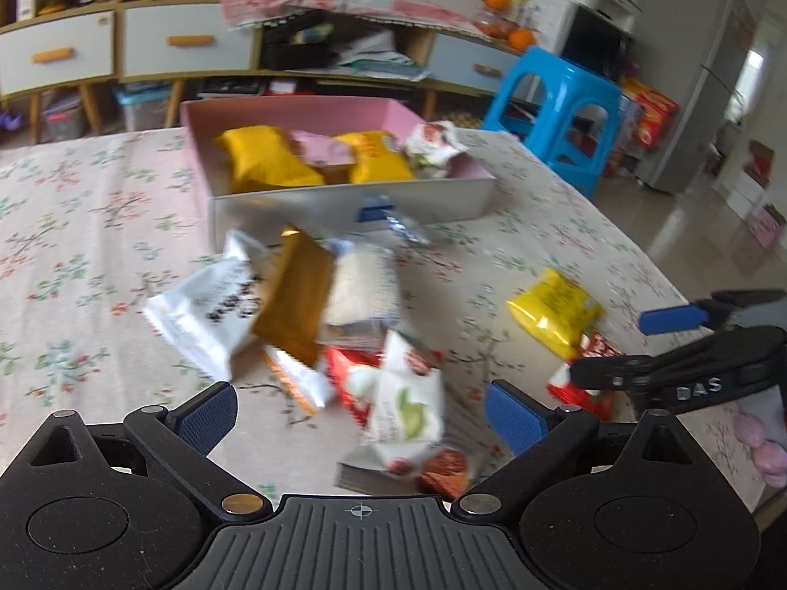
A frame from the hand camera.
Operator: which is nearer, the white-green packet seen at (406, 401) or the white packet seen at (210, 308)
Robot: The white-green packet
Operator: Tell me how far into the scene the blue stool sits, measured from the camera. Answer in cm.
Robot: About 99.3 centimeters
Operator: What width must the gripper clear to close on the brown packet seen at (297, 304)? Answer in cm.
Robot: About 3.5 centimeters
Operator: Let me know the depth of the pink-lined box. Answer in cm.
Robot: About 33.4 centimeters
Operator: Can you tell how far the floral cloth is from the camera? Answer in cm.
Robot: About 25.5 centimeters
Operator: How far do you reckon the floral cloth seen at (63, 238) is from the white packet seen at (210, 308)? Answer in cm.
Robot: About 16.9 centimeters
